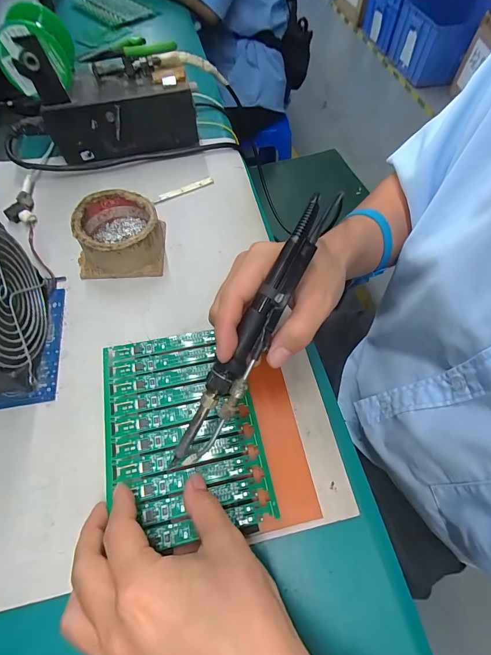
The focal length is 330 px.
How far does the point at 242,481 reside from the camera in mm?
250

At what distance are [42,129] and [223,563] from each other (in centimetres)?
49.1

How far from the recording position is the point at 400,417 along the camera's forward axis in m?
0.331

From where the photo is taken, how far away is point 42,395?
0.291 metres

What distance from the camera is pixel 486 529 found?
0.783ft

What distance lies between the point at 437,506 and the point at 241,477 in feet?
0.625

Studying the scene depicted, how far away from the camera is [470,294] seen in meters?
0.252

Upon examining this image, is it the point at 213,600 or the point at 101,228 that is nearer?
the point at 213,600

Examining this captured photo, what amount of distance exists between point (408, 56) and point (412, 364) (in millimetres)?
2533

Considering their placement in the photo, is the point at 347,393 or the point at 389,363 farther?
the point at 347,393

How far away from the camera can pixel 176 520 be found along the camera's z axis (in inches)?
9.29

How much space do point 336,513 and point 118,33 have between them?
0.869 m

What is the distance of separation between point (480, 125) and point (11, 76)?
1.506ft

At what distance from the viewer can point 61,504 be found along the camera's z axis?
0.250 meters

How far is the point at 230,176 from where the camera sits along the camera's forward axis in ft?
1.448

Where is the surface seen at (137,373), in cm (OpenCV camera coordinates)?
(-9.4, 4.0, 29.0)

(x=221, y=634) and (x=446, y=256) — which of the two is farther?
(x=446, y=256)

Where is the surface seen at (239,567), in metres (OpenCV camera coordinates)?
(-0.003, 0.129, 0.175)

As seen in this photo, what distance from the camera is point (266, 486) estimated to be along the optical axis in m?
0.248

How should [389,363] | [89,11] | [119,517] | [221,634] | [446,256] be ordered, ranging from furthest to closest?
[89,11]
[389,363]
[446,256]
[119,517]
[221,634]

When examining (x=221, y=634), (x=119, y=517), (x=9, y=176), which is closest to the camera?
(x=221, y=634)

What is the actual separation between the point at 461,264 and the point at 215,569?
272mm

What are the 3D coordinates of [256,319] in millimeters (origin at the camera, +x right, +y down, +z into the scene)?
(8, -5, 231)
